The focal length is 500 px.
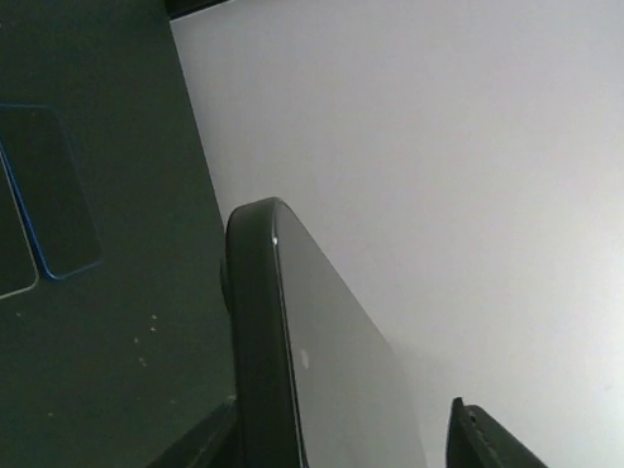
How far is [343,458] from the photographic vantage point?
10.5 cm

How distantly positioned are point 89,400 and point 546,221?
0.611 meters

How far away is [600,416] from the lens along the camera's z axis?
2.332 ft

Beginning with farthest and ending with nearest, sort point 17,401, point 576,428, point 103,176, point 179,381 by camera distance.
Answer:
point 576,428
point 179,381
point 103,176
point 17,401

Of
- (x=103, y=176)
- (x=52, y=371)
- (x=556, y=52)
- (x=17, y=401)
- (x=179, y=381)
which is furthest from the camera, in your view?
(x=556, y=52)

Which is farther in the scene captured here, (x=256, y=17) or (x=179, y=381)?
(x=256, y=17)

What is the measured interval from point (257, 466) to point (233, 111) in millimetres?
750

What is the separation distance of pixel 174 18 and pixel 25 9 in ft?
1.104

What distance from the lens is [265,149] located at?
0.782 meters

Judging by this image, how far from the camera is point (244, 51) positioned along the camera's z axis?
0.768 m

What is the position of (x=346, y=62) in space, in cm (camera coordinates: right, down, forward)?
(5.1, -24.9, 73.3)

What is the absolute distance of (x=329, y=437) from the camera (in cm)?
9.8

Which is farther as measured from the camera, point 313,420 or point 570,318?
point 570,318

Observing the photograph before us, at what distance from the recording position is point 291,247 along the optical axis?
0.107 m

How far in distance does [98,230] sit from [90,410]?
6.66 inches

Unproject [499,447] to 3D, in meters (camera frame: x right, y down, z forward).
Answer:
(0.027, 0.031, 0.068)

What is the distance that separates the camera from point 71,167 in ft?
1.577

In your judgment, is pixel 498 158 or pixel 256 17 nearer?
pixel 498 158

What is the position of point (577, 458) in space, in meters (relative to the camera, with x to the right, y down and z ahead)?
(0.414, 0.350, 0.728)

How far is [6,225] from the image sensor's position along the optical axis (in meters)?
0.399

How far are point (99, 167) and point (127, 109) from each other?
0.331 feet

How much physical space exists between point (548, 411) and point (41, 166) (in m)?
0.740

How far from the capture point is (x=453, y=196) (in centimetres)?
72.3
